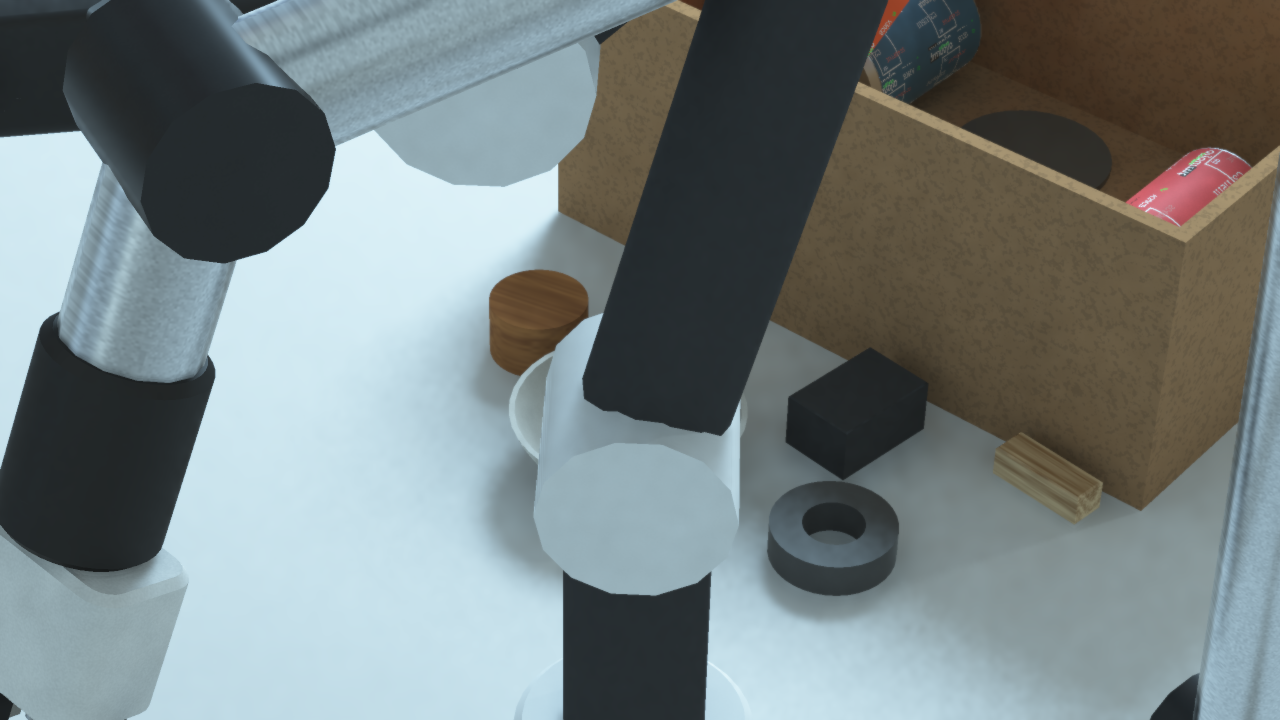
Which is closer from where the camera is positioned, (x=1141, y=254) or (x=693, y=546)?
(x=693, y=546)

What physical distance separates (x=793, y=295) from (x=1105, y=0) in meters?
0.297

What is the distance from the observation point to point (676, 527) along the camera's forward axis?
1.166 metres

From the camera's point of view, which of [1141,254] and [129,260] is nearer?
[129,260]

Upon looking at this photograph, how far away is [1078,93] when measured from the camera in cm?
175.4

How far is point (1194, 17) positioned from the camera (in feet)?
5.474

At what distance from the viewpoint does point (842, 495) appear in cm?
144.7

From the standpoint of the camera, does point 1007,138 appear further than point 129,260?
Yes

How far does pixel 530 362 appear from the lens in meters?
1.541

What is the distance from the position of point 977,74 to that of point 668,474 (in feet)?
2.320

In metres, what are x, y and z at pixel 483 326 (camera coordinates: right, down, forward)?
(-0.086, -0.019, 1.583)

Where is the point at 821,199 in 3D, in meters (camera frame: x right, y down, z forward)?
(0.096, -0.085, 1.518)

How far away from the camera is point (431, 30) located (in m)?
0.763

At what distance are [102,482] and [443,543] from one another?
2.168 ft

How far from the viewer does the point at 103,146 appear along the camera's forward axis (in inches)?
29.67

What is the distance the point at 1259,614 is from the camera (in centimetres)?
111.5

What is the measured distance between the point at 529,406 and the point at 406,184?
0.820ft
